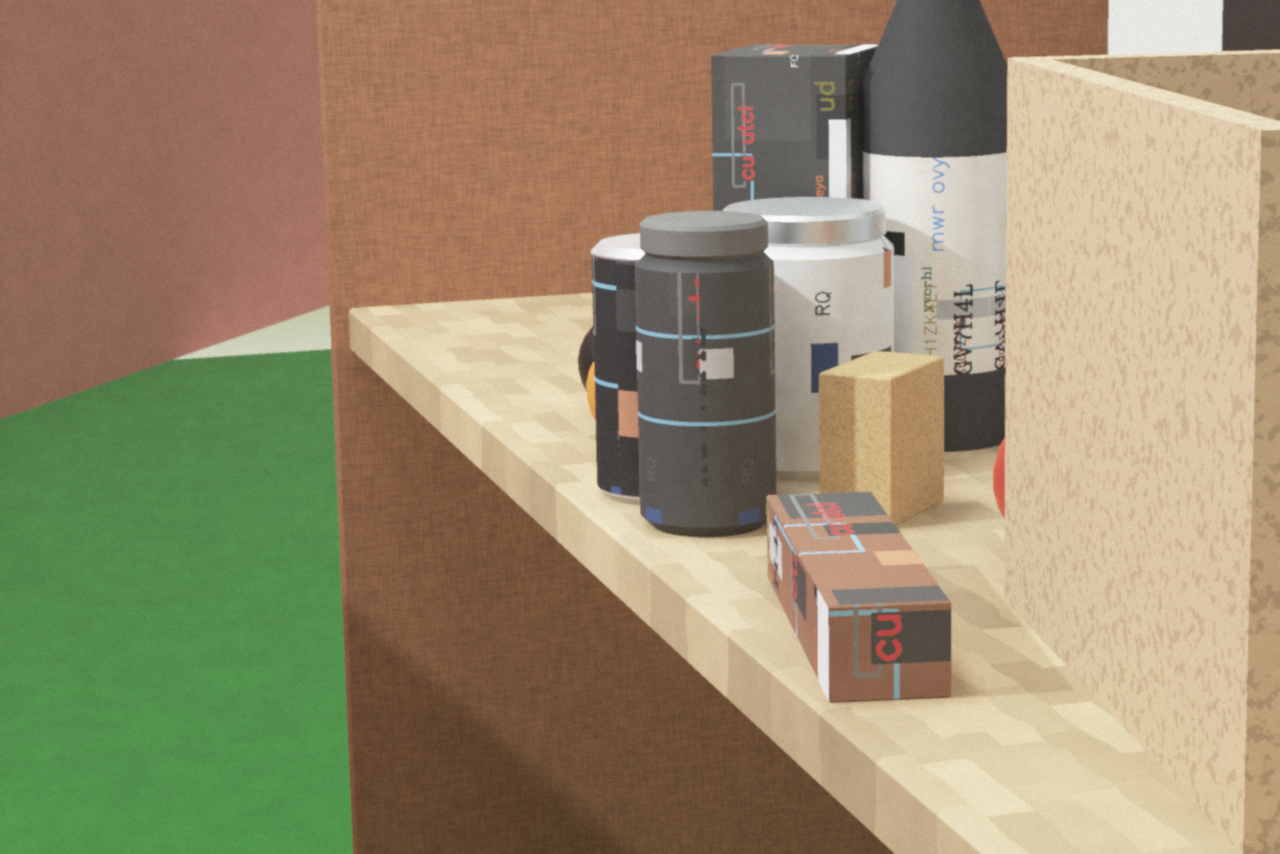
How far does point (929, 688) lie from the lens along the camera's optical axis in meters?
1.00

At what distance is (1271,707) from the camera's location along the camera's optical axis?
0.84m

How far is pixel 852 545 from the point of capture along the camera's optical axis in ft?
3.55

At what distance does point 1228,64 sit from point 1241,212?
0.934ft

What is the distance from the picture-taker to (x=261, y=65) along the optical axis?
19.810ft

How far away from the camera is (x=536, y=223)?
193.2 cm

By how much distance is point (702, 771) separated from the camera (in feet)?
6.71

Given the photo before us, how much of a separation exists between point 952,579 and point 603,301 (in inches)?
9.20

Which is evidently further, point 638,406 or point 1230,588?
point 638,406

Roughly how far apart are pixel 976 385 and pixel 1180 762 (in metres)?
0.52

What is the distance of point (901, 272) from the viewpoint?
1.40 meters

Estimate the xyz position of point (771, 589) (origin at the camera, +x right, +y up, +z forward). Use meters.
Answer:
(0.055, -0.068, 1.160)

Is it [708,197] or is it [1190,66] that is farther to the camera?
[708,197]

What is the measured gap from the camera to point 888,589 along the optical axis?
1.02m

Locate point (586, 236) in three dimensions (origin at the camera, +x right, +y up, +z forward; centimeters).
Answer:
(-3.7, 13.3, 194.4)

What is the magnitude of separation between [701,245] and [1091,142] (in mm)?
276

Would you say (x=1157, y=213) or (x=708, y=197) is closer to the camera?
(x=1157, y=213)

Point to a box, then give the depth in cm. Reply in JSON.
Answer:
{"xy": [858, 598], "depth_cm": 100.5}
